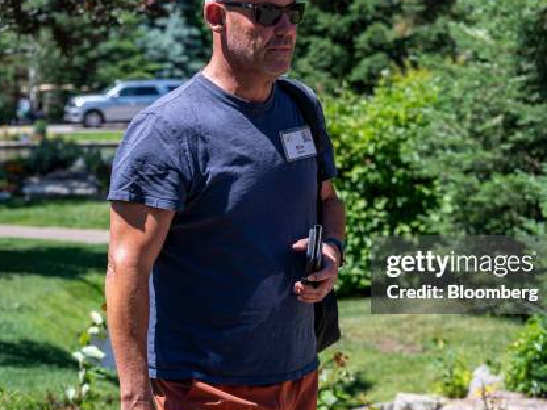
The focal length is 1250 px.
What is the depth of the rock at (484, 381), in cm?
930.5
